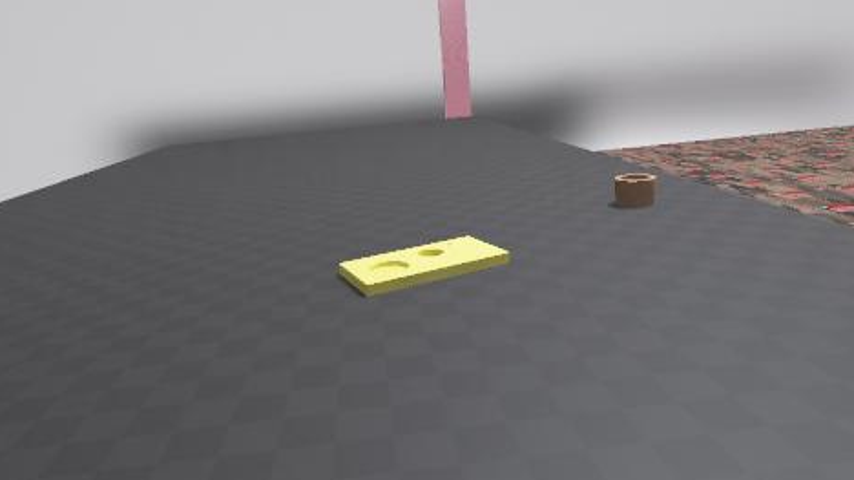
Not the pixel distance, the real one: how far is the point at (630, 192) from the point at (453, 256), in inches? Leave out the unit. 8.2
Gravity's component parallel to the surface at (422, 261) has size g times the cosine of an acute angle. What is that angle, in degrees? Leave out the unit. 84
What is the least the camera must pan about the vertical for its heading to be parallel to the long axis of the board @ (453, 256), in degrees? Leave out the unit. 65
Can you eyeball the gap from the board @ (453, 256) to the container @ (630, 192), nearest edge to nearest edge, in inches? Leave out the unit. 6.5
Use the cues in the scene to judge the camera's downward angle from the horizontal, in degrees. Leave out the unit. 15
